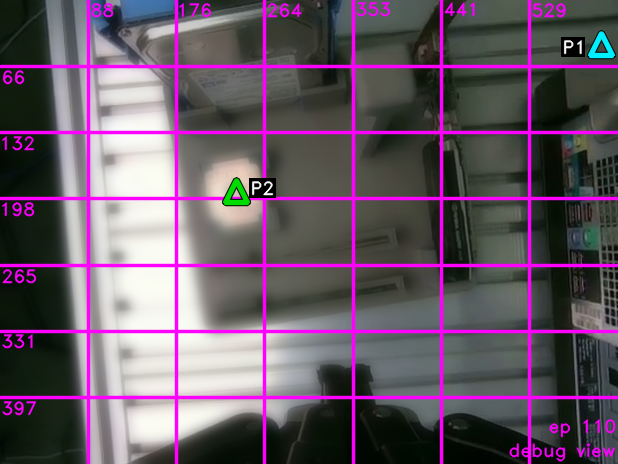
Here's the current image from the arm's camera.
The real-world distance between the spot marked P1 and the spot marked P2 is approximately 10.0 in.
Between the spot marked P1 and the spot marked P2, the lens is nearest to the spot marked P1.
